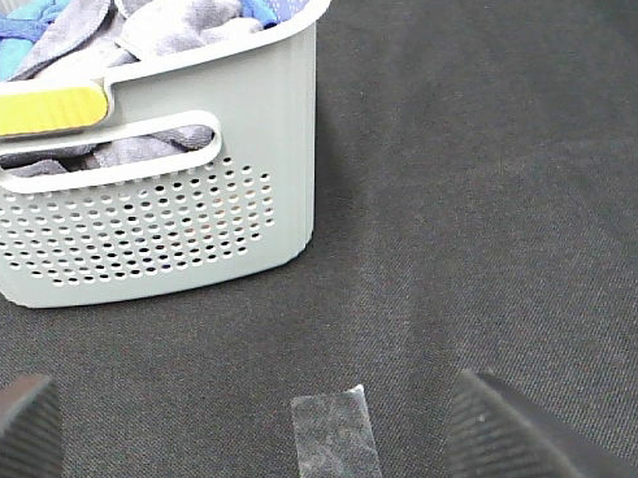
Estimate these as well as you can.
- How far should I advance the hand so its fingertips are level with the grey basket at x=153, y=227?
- 27.3 centimeters
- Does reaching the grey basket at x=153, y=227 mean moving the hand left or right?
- left
